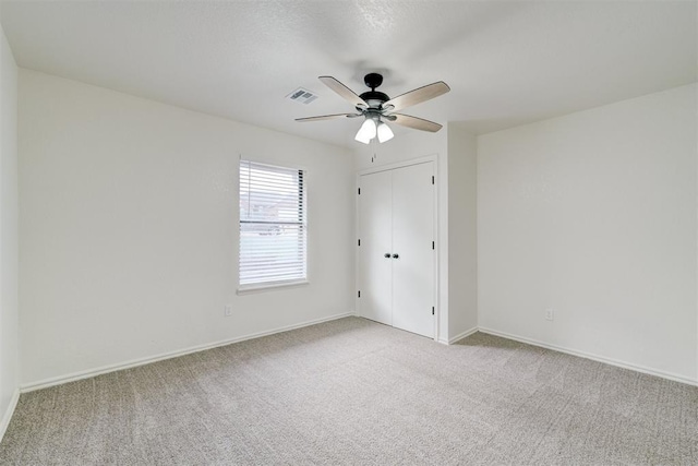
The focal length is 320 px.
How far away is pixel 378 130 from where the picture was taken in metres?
2.60

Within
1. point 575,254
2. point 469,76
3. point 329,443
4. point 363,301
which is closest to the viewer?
point 329,443

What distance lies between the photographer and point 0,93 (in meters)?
1.96

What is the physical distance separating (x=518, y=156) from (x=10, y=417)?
16.3ft

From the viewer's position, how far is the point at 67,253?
2629mm

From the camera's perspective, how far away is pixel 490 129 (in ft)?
12.4

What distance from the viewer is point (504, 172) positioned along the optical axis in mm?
3816

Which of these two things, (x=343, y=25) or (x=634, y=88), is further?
(x=634, y=88)

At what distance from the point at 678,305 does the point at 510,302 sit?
1.41 metres

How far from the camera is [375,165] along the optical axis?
442 centimetres

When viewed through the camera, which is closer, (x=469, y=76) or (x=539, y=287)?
(x=469, y=76)

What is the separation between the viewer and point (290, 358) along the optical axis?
3158mm

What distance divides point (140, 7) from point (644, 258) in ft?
14.0

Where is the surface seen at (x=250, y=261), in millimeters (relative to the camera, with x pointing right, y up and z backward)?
(-1165, -335, -3754)

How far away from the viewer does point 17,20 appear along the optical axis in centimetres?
188

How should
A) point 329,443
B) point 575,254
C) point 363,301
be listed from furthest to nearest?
point 363,301 > point 575,254 > point 329,443

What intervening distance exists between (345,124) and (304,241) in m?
1.57

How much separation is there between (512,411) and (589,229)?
2.05 m

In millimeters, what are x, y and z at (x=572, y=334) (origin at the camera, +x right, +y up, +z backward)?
(2319, -1055, -3307)

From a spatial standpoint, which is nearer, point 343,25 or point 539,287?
point 343,25

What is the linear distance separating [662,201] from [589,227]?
1.87ft

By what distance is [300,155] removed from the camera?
4.16 meters

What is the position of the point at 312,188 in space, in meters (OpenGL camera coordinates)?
(-0.49, 0.60, -4.29)
